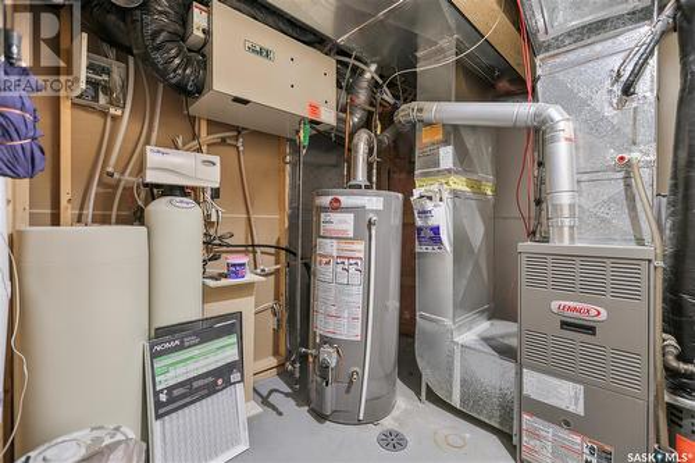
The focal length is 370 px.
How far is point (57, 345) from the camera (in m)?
1.648
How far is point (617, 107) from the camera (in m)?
1.890
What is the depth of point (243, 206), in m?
2.743
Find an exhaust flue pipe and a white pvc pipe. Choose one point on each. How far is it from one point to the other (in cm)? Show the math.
Exhaust flue pipe: at (520, 120), depth ≈ 211.7 cm
White pvc pipe: at (369, 317), depth ≈ 218.5 cm
Offset in the image plane ≈ 142.5 cm
Depth offset = 218.5 − 211.7 = 6.8 cm
Distance = √(offset in the image plane² + depth offset²) = √(142.5² + 6.8²) = 142.7 cm
